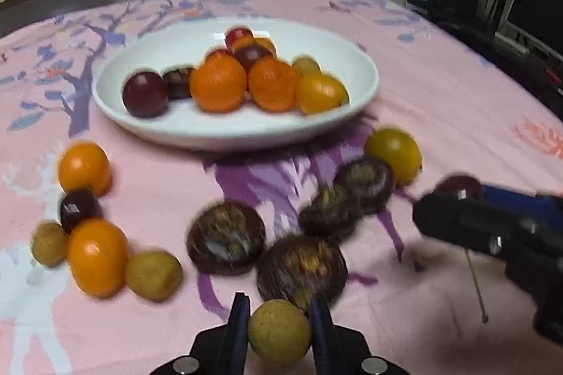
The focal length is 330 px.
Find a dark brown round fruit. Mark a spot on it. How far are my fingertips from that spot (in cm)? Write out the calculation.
Where the fingertips would meet: at (277, 308), depth ≈ 13.1 cm
Dark brown round fruit: at (227, 236), depth ≈ 16.4 cm
Ahead = object depth - fingertip depth = 16.4 - 13.1 = 3.3 cm
Right of the fingertips ≈ -2.5 cm
Down from the fingertips ≈ -2.8 cm
Straight-line distance = √(ahead² + right² + down²) = √(3.3² + (-2.5)² + (-2.8)²) = 5.0 cm
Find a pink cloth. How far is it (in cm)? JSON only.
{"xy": [39, 333], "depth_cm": 13.6}
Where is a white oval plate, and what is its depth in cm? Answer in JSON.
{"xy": [185, 42], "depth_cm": 32.8}
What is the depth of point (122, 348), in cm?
13.9
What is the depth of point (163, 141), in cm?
20.6
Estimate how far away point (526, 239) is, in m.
0.075
